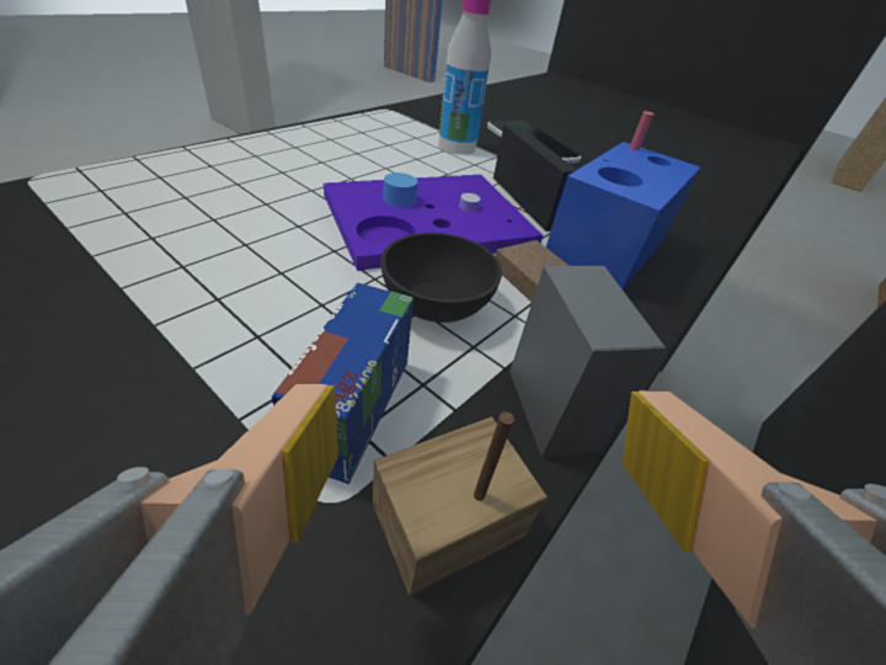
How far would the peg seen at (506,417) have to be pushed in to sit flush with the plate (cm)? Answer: 5.4
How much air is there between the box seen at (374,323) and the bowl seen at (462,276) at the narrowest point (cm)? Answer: 2.5
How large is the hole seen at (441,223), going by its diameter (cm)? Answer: 1.7
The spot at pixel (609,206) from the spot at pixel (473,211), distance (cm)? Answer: 13.2
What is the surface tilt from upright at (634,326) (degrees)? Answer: 90
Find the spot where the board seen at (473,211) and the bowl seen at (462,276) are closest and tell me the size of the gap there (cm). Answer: 1.7
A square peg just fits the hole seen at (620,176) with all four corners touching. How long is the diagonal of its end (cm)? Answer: 3.8
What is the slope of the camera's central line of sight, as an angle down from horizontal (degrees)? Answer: 42
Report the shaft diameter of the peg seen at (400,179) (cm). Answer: 3.2
